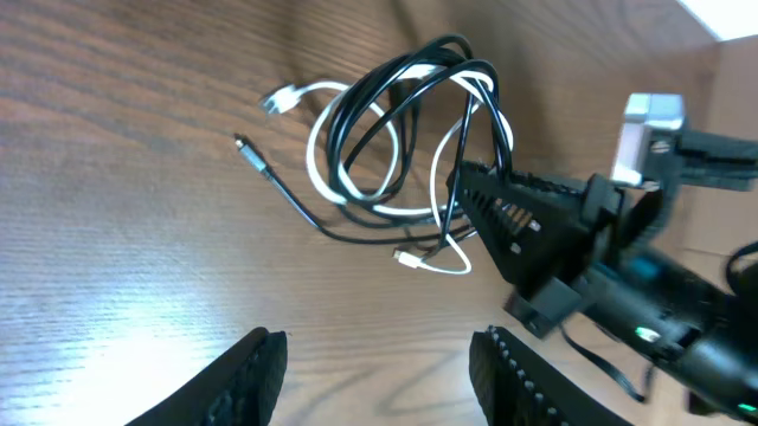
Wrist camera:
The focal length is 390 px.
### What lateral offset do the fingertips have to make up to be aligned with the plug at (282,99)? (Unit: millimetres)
Left by 74 millimetres.

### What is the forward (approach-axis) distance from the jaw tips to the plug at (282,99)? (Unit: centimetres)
22.2 centimetres.

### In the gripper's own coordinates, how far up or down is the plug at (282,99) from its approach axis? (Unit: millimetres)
Up by 22 millimetres.

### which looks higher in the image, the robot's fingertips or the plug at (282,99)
The plug at (282,99).

